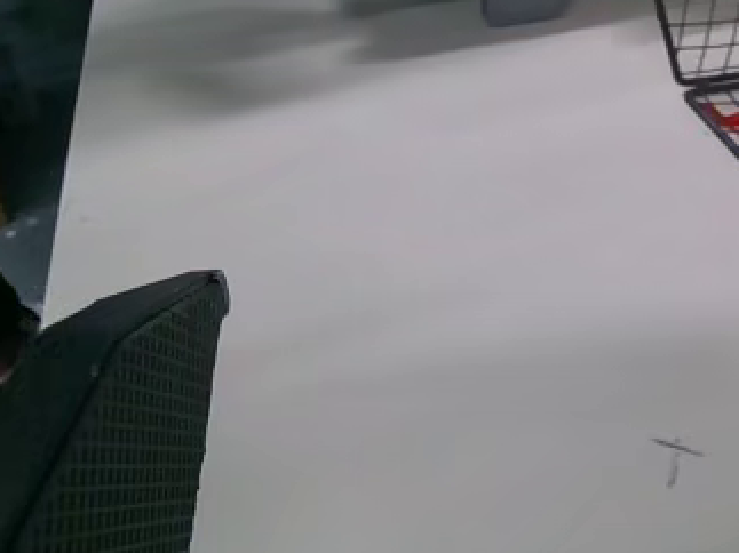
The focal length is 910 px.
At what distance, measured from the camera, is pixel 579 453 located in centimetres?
25.4

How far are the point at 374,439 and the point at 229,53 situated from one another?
27.7 cm

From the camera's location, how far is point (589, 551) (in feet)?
0.752

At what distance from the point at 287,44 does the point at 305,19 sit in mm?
30

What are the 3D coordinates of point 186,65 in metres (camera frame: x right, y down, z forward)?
(-0.093, -0.108, 0.470)

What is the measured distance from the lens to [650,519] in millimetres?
234

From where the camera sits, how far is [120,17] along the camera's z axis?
0.531 metres

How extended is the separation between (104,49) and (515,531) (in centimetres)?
36.9

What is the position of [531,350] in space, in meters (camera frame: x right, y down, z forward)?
(0.052, 0.024, 0.287)

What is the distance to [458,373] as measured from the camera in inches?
11.12

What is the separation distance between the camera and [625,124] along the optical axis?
1.272 feet

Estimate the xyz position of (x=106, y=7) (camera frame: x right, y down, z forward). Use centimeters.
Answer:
(-15.5, -16.0, 54.9)

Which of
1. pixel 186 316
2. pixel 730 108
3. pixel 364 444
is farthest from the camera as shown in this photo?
pixel 730 108

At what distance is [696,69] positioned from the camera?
407 millimetres

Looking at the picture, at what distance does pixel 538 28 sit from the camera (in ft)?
1.537

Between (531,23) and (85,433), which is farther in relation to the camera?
(531,23)

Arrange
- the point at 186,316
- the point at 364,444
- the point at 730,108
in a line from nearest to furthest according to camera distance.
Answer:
the point at 186,316
the point at 364,444
the point at 730,108

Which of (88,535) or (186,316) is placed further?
(186,316)

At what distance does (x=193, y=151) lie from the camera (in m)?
0.404

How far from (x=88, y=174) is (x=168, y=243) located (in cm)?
6.9

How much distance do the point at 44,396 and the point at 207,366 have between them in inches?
1.10

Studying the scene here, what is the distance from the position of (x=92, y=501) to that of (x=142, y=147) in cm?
35.9

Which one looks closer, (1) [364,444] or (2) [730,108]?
(1) [364,444]
